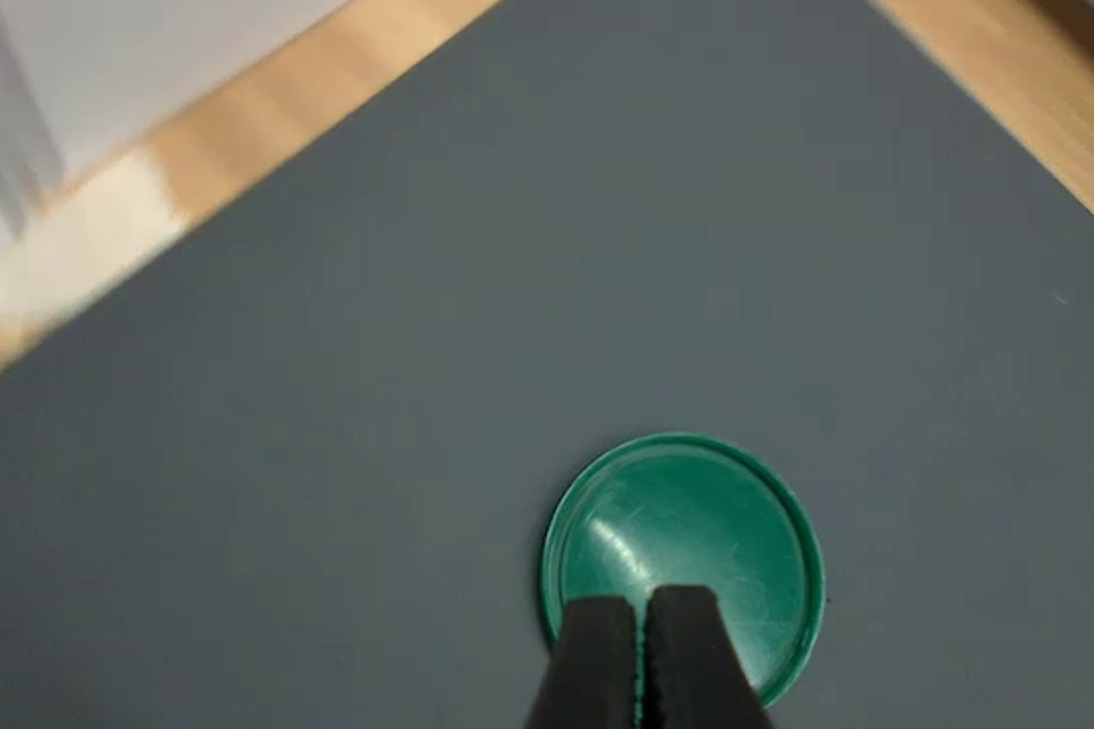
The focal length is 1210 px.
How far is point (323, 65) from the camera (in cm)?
38.8
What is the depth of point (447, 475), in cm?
35.6
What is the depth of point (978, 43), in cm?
44.5
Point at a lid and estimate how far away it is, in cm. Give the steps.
Location: (700, 509)
Opposite edges: (551, 517), (824, 597)
Span in pixels = √((824 - 551)² + (597 - 517)²) = 284 px
True span ≈ 8.7 cm
Depth = focal length · true span / span in pixels = 1210 · 8.7 / 284 = 37.1 cm
